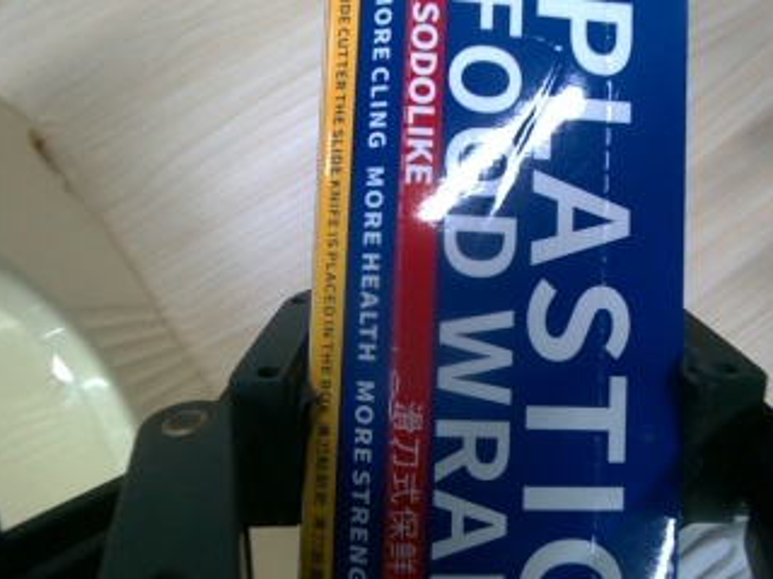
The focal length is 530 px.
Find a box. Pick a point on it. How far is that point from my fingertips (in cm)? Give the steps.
Where the fingertips would meet: at (467, 324), depth ~ 11.4 cm
Box: at (496, 355), depth ~ 7.6 cm
Forward = object depth - fingertip depth = 7.6 - 11.4 = -3.8 cm
Right of the fingertips ~ 0.1 cm
Down from the fingertips ~ 0.2 cm
Total distance = sqrt(forward**2 + right**2 + down**2) = sqrt((-3.8)**2 + 0.1**2 + 0.2**2) = 3.8 cm
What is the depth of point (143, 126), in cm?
29.8
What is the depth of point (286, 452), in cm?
7.3
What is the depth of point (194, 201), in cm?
30.5
